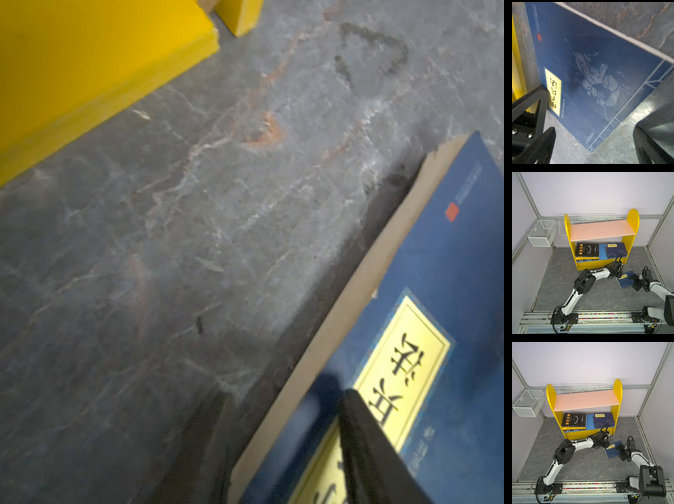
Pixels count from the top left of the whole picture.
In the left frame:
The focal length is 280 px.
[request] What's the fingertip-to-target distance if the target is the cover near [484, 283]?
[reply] 104 mm, roughly.
